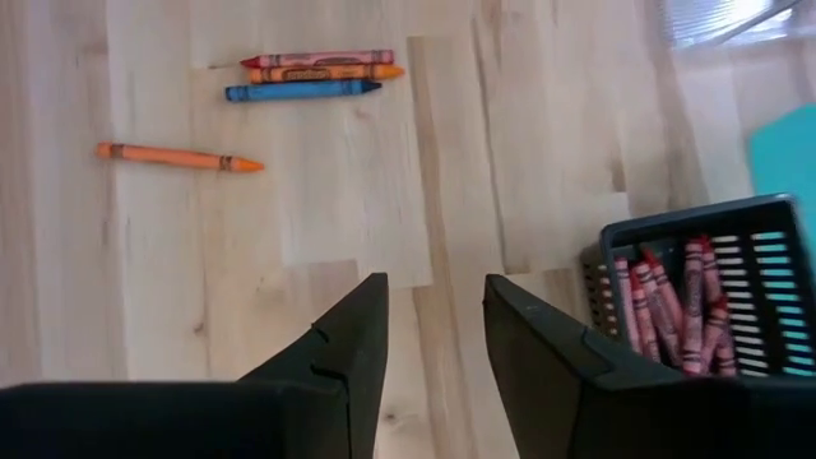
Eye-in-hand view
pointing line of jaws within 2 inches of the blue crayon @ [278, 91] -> No.
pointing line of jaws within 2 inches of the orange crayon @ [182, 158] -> No.
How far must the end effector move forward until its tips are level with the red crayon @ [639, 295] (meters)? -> Around 0.123 meters.
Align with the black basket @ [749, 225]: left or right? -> Right.
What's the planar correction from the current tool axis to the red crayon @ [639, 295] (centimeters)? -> Right: 13.1 centimeters; down: 7.0 centimeters.
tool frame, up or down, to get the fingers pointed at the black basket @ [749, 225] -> Down.
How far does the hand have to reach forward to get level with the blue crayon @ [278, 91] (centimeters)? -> Around 16.0 centimeters.
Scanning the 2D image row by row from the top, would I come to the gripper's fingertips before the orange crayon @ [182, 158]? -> No.
